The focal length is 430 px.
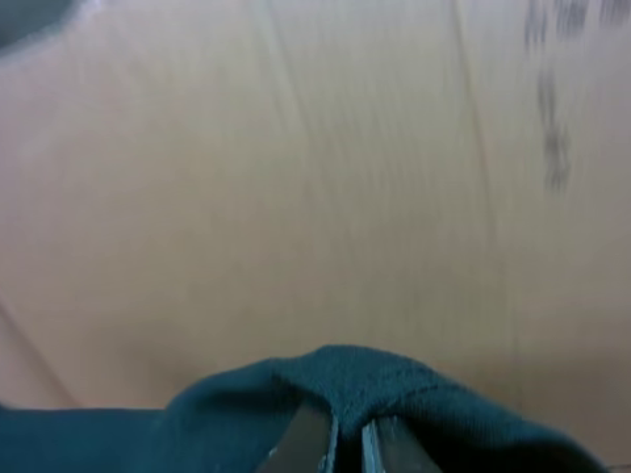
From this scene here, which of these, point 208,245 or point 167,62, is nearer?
point 167,62

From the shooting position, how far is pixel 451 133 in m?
0.298

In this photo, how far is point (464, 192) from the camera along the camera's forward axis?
1.025 ft

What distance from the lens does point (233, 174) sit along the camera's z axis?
0.407m

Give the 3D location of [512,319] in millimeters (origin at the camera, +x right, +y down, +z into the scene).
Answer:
(164, 69, 342)

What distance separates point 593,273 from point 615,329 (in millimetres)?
51

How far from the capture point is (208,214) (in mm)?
446

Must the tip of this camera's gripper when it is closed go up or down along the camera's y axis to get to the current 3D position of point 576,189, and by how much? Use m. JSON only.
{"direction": "up", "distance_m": 0.066}

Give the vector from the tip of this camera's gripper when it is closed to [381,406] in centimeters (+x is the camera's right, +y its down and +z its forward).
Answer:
(0.4, -0.6, -2.3)

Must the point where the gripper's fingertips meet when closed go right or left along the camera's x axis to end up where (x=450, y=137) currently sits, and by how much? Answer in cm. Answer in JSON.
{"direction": "right", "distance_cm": 9.0}

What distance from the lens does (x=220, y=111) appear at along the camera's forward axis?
1.248 feet

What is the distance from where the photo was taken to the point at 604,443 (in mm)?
353

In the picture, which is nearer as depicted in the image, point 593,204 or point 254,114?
point 593,204

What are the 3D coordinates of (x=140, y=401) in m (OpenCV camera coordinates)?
(-0.291, 0.275, 0.734)

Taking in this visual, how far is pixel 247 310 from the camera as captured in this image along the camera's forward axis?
488 millimetres

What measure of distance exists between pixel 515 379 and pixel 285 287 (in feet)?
0.771

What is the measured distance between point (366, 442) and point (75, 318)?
740 mm

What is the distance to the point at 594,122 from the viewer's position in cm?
25.4

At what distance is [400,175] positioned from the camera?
1.083 ft

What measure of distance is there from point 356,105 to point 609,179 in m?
0.182

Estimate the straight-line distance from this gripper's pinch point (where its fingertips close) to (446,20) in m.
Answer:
0.257

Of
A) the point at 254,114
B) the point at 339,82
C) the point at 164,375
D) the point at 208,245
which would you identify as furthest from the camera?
the point at 164,375

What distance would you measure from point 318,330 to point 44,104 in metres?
0.385

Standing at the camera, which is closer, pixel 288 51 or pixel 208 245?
pixel 288 51

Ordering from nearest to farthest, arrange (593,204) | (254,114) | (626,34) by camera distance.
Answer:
(626,34)
(593,204)
(254,114)

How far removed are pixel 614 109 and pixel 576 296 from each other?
13.9 centimetres

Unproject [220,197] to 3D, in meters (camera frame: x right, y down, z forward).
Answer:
(-0.092, -0.038, 0.427)
